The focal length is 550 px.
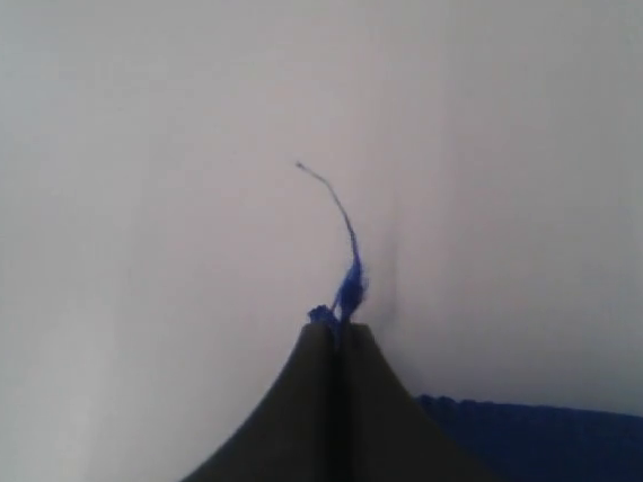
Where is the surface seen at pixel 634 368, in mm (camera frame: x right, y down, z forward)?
(86, 35, 154)

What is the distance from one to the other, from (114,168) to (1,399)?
0.225ft

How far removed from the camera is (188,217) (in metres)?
0.163

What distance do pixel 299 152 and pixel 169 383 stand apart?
0.077 meters

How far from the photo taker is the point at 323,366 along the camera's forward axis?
0.096m

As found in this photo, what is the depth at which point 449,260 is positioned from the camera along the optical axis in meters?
0.163

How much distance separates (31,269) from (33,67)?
68 mm

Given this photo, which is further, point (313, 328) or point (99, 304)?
point (99, 304)

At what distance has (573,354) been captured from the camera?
0.508 feet

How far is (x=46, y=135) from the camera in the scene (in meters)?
0.170

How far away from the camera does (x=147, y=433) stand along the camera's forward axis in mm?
143

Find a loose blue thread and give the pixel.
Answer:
(353, 289)

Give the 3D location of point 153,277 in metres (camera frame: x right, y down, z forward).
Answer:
(-0.047, 0.010, 0.157)

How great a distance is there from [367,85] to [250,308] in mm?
83

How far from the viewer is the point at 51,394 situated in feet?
0.477

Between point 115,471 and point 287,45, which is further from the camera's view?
point 287,45

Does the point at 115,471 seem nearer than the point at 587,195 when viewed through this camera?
Yes

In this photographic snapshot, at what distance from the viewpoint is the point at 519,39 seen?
193mm
